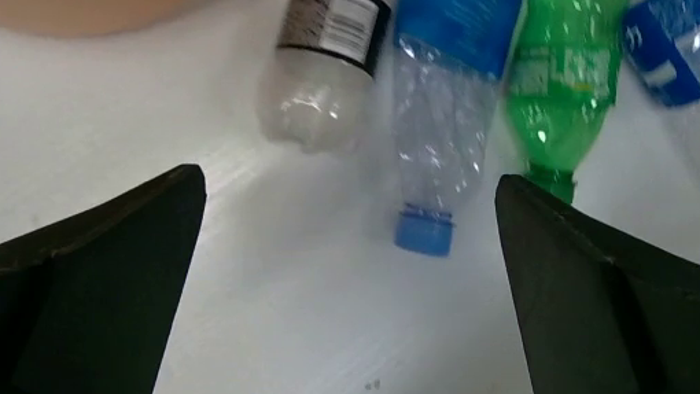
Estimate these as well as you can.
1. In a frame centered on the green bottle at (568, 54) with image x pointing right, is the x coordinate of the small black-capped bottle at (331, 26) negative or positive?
Negative
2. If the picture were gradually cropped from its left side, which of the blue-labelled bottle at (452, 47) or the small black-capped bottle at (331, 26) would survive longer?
The blue-labelled bottle
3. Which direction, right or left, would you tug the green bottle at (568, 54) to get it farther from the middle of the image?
Right
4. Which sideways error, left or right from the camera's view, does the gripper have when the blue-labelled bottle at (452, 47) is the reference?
Left
